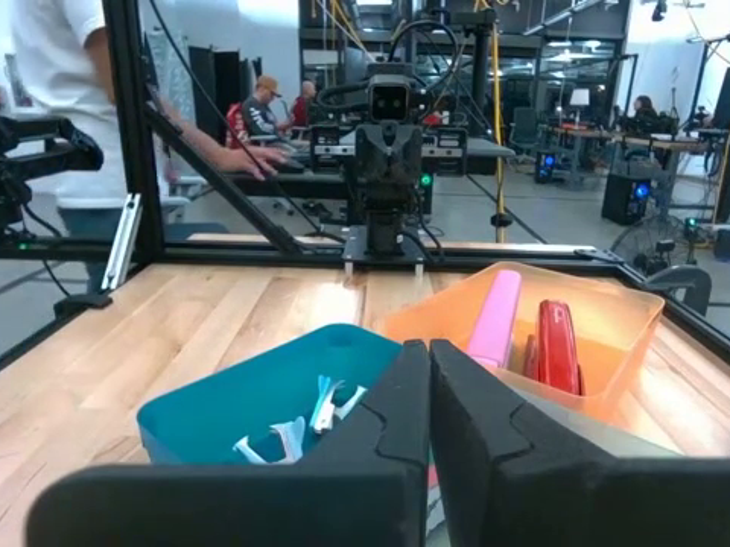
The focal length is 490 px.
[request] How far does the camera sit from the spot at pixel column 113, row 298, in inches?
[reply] 25
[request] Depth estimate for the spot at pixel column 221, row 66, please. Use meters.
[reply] 3.86
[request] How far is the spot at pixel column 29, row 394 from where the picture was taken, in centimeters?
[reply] 43
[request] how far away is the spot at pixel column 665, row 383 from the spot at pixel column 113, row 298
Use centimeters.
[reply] 64
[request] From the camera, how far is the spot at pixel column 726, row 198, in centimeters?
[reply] 333
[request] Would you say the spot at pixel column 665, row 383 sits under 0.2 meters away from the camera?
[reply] No.
